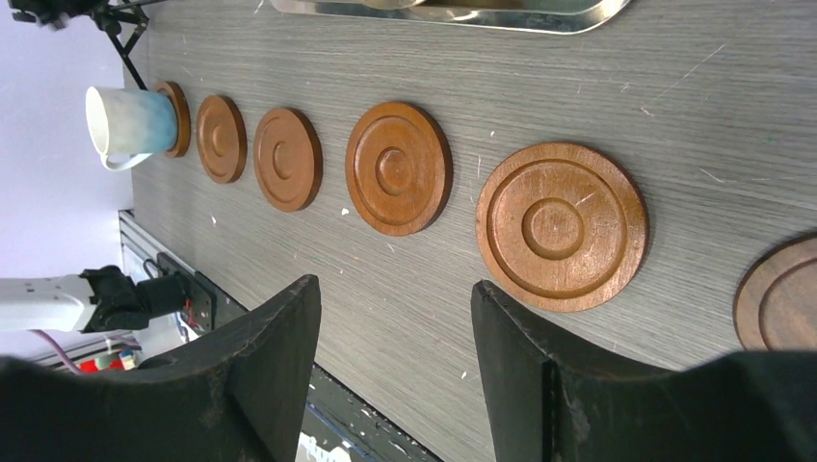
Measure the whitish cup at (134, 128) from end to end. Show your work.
Real size ≈ 11.3 cm
Edges: (89, 128), (176, 128)
Apparent size = 176 - 89 = 87 px
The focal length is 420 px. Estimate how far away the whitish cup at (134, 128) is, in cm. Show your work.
Distance = focal length · real size / apparent size = 420 · 11.3 / 87 = 54.6 cm
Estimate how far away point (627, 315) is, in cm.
25.5
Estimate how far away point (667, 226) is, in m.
0.23
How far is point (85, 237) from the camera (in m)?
0.83
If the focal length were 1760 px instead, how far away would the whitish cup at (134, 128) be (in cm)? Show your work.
Distance = focal length · real size / apparent size = 1760 · 11.3 / 87 = 228.6 cm
